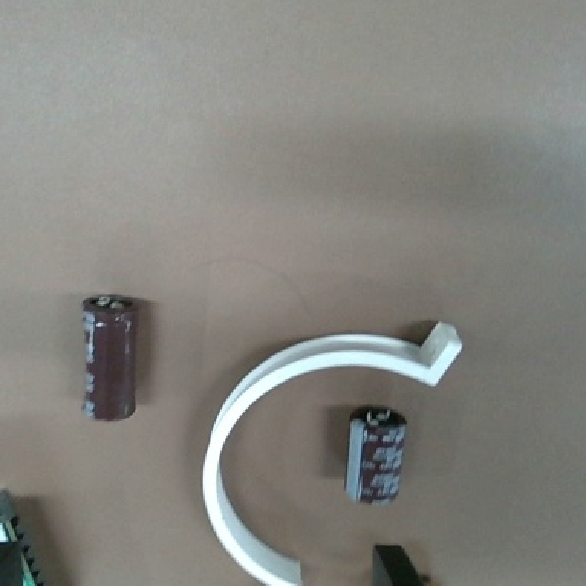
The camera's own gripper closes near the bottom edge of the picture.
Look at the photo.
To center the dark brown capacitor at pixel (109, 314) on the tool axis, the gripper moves 52 millimeters to the left and 69 millimeters up.
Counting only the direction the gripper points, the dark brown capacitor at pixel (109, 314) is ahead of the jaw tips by 139 millimeters.
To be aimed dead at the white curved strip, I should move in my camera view up.
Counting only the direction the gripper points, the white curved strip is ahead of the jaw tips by 142 millimeters.
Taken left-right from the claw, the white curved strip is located 107 millimeters to the right.
